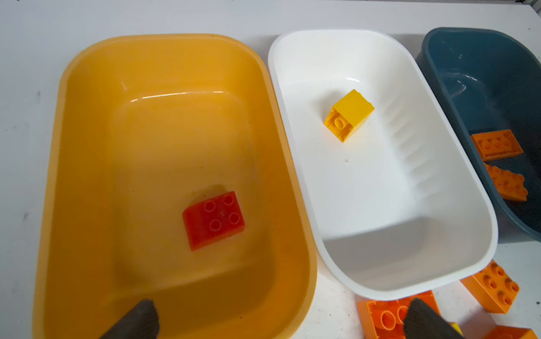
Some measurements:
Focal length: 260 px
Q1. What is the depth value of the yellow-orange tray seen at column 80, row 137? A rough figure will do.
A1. That's 20 cm.

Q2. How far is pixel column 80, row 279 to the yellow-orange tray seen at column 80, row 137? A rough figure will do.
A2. Estimated: 10 cm.

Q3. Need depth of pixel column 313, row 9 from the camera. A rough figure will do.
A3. Roughly 38 cm.

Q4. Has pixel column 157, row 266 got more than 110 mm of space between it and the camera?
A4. yes

